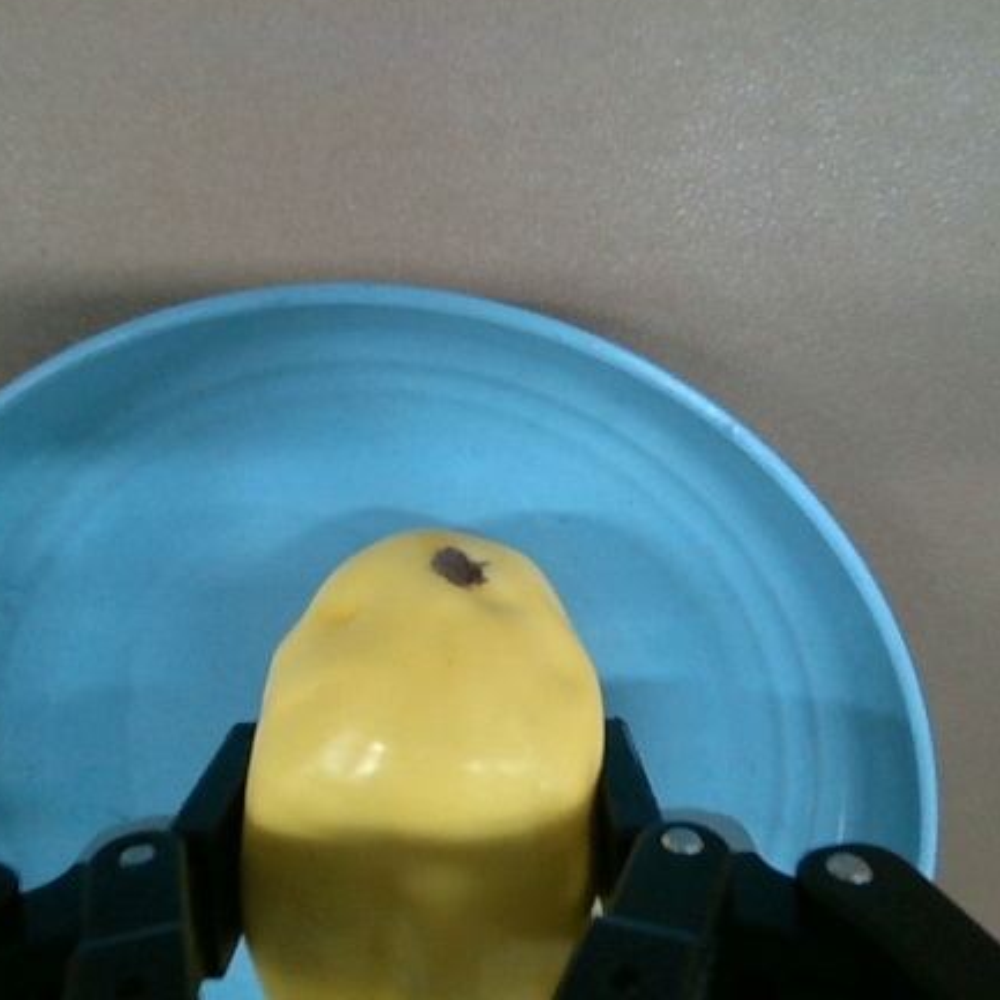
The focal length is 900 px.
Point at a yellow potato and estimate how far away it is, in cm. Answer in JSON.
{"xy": [423, 784], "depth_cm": 11.5}
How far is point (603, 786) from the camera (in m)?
0.137
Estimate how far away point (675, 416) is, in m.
0.144
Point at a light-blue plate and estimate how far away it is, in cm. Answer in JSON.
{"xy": [45, 585], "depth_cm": 16.5}
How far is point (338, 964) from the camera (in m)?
0.117
